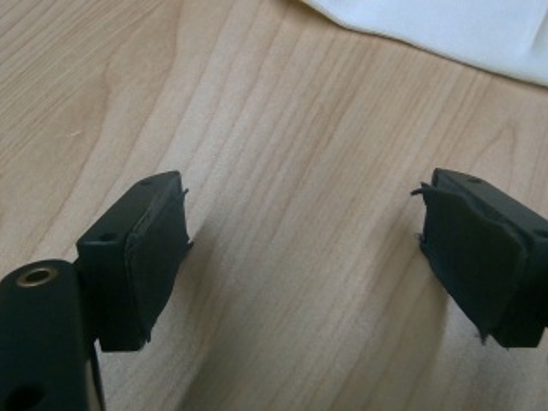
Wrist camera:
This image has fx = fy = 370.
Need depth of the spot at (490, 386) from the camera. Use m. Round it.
The camera is 0.09 m from the spot at (490, 386).
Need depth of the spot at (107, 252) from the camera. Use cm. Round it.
The spot at (107, 252) sits about 6 cm away.
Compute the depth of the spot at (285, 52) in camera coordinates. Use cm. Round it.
That's 13 cm.
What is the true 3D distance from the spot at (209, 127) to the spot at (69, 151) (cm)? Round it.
Close to 5 cm.
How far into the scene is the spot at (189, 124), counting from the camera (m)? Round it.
The camera is 0.12 m from the spot at (189, 124).
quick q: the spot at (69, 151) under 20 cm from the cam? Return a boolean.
true
